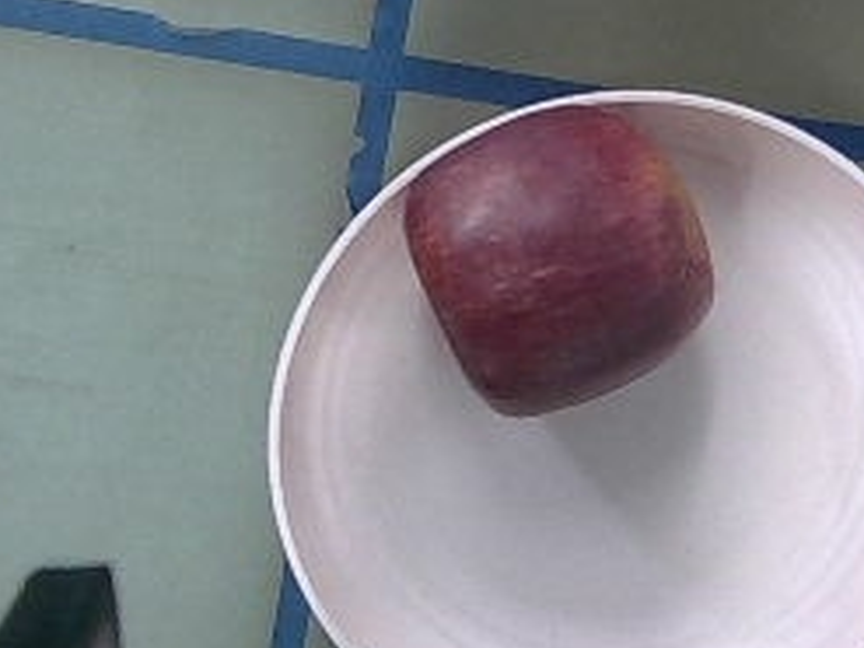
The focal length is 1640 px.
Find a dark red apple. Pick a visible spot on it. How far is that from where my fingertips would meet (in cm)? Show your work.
Where the fingertips would meet: at (607, 608), depth ≈ 15.9 cm
Dark red apple: at (557, 250), depth ≈ 38.8 cm
Ahead = object depth − fingertip depth = 38.8 − 15.9 = 22.9 cm
Right of the fingertips ≈ 0.5 cm
Down from the fingertips ≈ -2.9 cm
Distance = √(ahead² + right² + down²) = √(22.9² + 0.5² + (-2.9)²) = 23.1 cm
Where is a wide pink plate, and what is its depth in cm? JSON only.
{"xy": [627, 583], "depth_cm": 48.3}
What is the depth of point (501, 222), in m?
0.39
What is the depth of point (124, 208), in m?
0.46
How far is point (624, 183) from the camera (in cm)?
39.3
